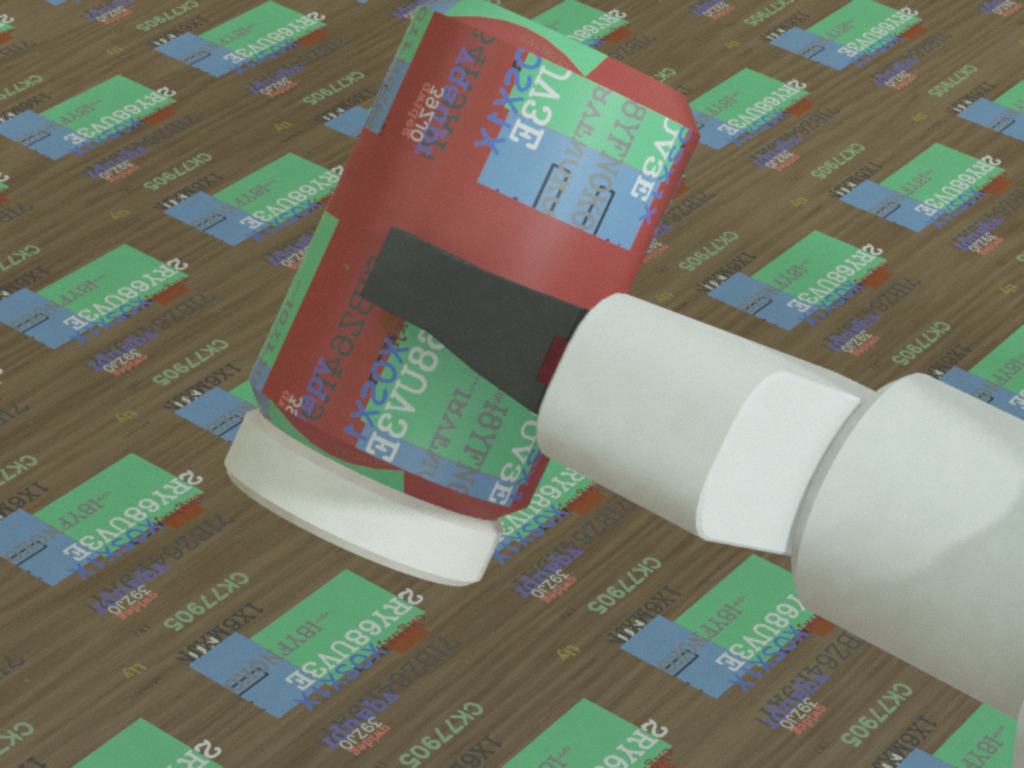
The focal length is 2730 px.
How far from the camera would you say the spot at pixel <332, 251> is (mm)? Tell me briefly.
Somewhere near 548 millimetres.
Camera distance of the spot at pixel <752, 143> (mm)? Tell me briefly.
2173 millimetres.
Along the viewing direction, how far away is the spot at pixel <963, 540> (mm)? Tell me briefly.
486 millimetres or so.
